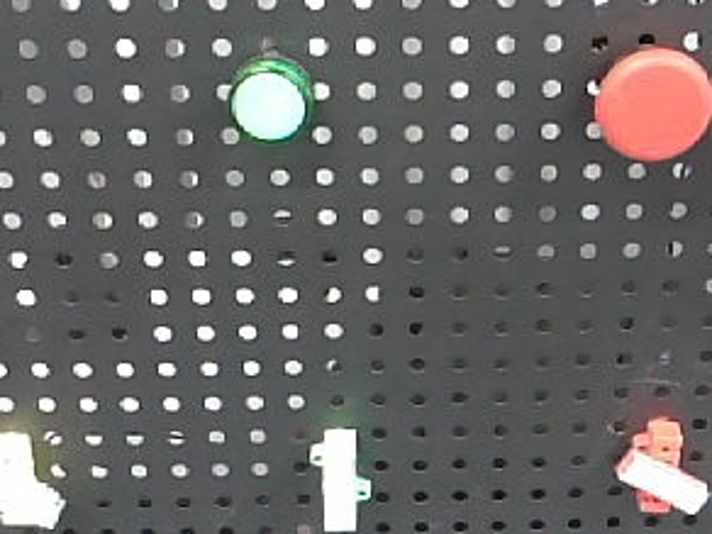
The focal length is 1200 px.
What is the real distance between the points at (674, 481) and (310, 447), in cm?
14.2
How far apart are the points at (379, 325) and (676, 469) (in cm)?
12.9
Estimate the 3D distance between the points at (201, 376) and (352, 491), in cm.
7.3
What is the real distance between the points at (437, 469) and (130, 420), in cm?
12.1
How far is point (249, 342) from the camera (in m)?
0.450
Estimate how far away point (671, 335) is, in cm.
45.6
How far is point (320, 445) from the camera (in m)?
0.468
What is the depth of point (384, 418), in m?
0.469
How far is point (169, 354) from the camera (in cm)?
45.1
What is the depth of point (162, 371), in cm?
45.5
